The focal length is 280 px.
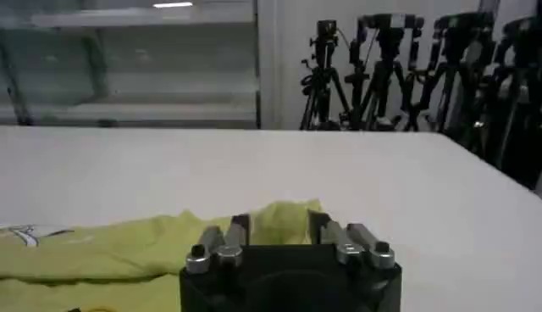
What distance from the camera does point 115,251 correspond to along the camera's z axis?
0.914 ft

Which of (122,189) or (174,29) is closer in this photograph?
(122,189)

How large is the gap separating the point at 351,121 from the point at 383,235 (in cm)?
97.6

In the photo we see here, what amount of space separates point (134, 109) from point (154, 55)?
412 millimetres

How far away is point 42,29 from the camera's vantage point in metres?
1.156

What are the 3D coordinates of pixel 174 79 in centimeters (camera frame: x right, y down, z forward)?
(-52.9, -43.5, 148.4)

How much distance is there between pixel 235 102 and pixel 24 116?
2.780 ft

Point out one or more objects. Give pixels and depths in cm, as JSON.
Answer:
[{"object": "yellow-green cloth", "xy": [127, 249], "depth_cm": 28.4}]

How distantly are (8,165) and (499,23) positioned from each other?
203.1 cm

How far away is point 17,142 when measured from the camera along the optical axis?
0.614 metres

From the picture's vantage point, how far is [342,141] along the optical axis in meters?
0.592

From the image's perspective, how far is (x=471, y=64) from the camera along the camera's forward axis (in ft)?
3.714

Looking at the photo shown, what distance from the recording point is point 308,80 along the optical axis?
1.365 m

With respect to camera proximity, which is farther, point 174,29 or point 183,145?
point 174,29

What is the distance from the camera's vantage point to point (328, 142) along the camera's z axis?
0.583 meters

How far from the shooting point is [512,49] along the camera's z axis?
1167 millimetres

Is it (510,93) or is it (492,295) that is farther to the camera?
(510,93)

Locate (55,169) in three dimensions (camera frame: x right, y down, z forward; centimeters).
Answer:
(-38.2, 1.3, 48.3)
